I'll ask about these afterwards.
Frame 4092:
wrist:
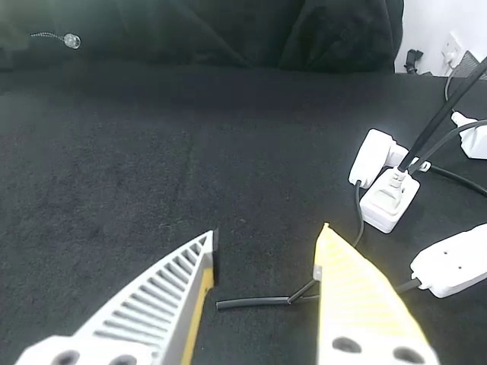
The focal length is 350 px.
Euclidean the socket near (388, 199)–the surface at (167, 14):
329 mm
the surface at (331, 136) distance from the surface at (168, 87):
188 mm
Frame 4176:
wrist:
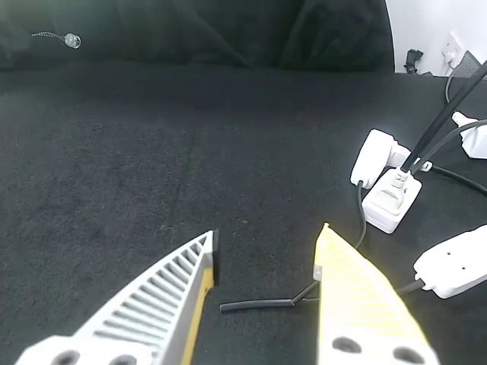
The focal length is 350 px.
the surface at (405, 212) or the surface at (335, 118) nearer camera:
The surface at (405, 212)
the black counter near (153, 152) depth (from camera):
317 mm
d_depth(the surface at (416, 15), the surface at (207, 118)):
943 mm
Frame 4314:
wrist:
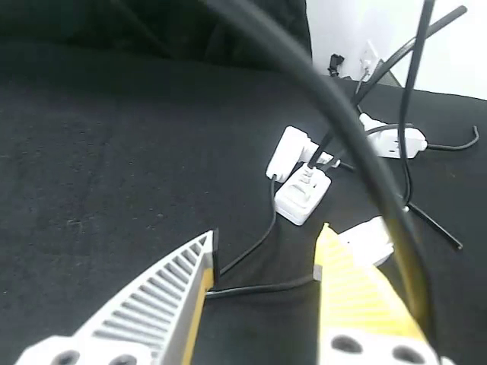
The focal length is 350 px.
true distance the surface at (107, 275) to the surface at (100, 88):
210 mm
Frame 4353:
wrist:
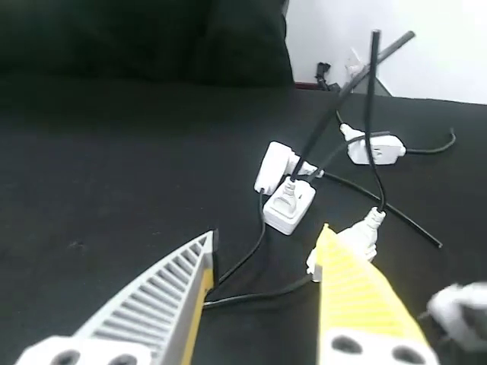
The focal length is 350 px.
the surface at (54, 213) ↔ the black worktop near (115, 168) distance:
67 mm
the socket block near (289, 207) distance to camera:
282 mm
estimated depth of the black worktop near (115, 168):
324 mm
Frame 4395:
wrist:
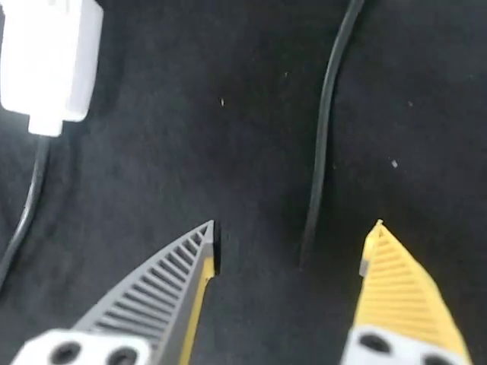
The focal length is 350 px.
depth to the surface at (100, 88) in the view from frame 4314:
355 mm
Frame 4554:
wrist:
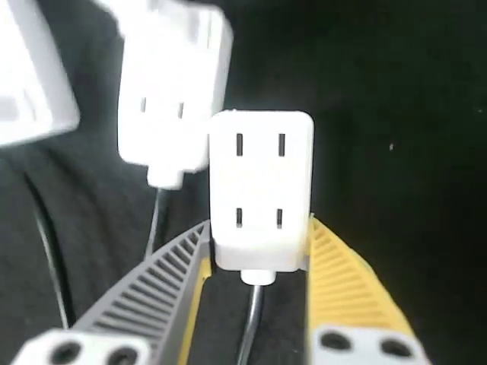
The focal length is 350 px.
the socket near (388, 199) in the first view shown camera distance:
251 mm
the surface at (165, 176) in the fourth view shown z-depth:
326 mm
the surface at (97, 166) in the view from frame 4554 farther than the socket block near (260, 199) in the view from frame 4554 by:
28 mm
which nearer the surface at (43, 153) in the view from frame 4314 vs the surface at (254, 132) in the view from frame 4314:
The surface at (43, 153) in the view from frame 4314
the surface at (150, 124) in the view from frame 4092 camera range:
347 mm
